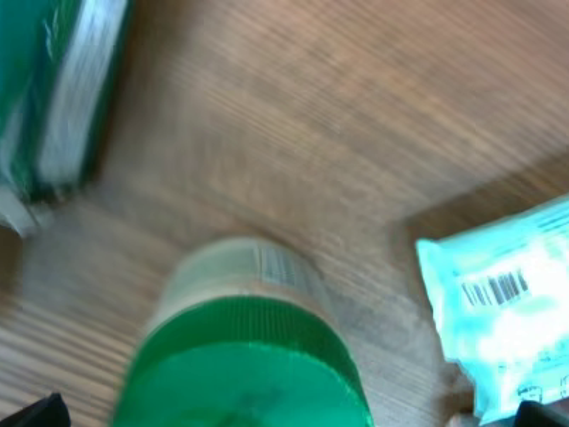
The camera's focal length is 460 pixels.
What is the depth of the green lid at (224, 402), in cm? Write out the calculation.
True size ≈ 5.4 cm
Endpoints: (119, 402), (365, 402)
Size in pixels = 365 - 119 = 246 px
Distance from the camera = focal length × true size / size in pixels = 460 × 5.4 / 246 = 10.1 cm
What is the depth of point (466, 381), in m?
0.207
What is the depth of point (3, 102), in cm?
12.2
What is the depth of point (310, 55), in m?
0.159
